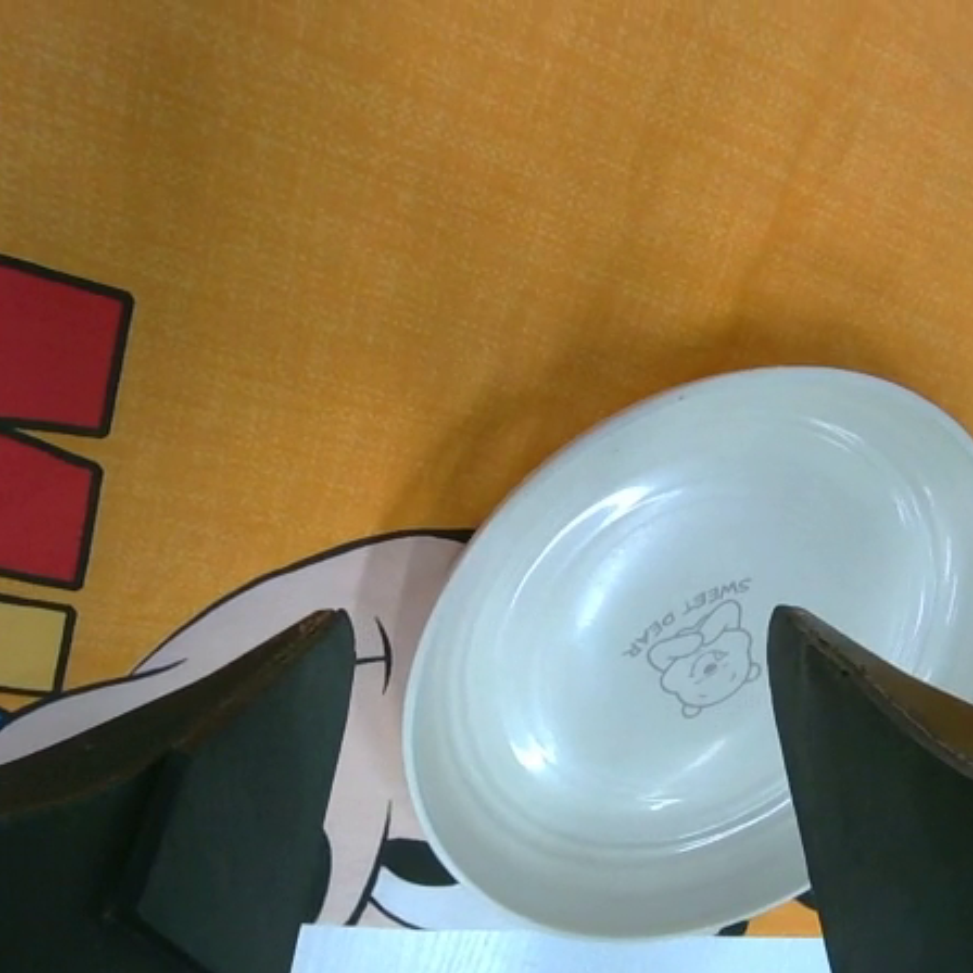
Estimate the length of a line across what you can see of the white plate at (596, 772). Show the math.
Real size ~ 19.1 cm
Edge pixels: (474, 884), (930, 406)
Size in the image = sqrt((930 - 474)**2 + (884 - 406)**2) = 661 px
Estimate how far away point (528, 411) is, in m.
0.224
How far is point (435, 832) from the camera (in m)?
0.240
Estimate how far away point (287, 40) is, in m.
0.176
